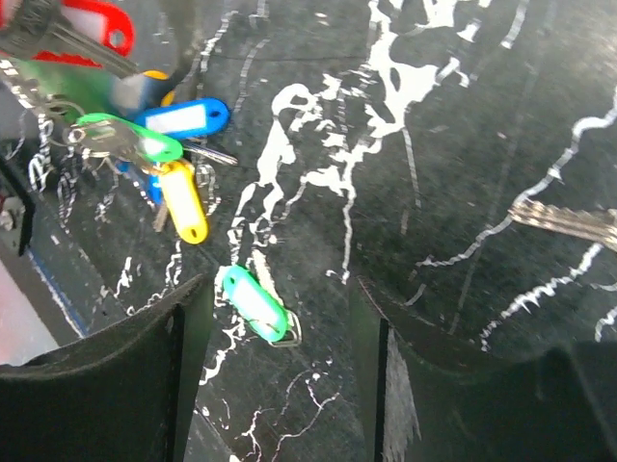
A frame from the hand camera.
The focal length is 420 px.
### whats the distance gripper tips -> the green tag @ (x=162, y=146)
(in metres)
approx. 0.11 metres

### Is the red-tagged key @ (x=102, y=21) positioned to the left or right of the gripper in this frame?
left

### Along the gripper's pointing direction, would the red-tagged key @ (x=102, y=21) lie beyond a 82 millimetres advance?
yes

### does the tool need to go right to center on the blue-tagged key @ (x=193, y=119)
no

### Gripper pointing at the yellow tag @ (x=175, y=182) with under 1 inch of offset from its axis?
no

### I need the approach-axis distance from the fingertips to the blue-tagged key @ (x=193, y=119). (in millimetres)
approx. 96 millimetres

